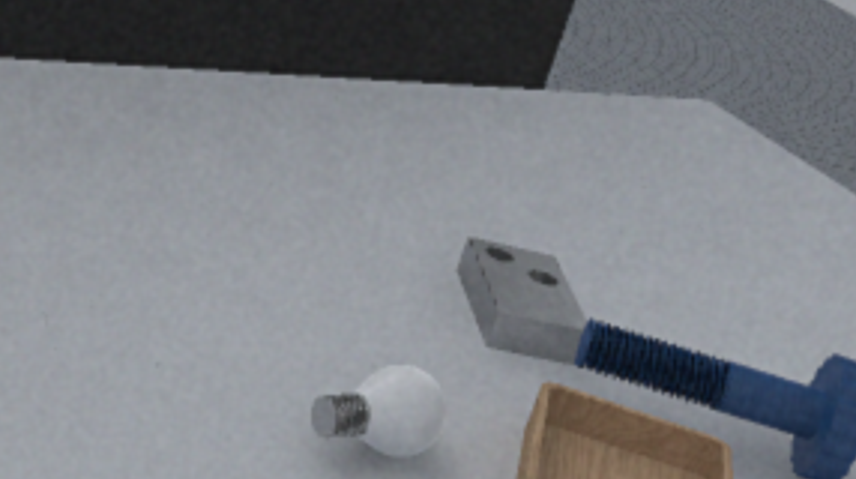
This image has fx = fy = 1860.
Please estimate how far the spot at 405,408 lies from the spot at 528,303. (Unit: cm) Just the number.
13.8
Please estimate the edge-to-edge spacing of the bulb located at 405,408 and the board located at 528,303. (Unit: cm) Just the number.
9.2
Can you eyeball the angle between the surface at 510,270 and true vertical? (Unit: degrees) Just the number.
85
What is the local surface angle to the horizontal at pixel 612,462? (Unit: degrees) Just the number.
1
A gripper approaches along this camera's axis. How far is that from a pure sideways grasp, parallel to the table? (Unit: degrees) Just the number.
22
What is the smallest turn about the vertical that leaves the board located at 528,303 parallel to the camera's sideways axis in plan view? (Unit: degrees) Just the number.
81
